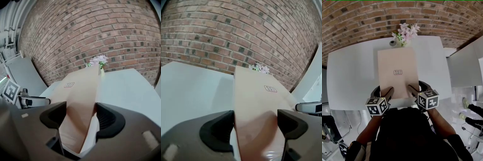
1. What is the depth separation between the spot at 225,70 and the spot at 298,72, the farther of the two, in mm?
129
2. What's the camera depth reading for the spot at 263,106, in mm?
100
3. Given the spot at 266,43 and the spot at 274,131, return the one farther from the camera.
spot at 266,43
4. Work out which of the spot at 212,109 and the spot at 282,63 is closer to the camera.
spot at 212,109
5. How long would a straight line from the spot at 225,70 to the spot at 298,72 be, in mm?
1126
